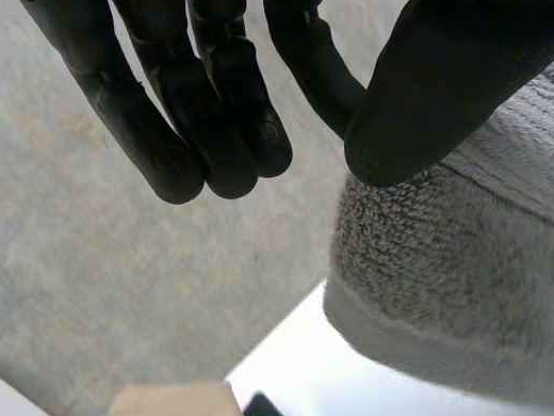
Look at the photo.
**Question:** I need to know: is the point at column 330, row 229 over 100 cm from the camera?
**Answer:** No

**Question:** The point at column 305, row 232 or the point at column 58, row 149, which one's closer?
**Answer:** The point at column 58, row 149.

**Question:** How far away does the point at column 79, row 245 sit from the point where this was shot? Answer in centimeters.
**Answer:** Around 57.7 cm.

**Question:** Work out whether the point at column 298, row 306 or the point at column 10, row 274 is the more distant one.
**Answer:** The point at column 298, row 306, it's more distant.

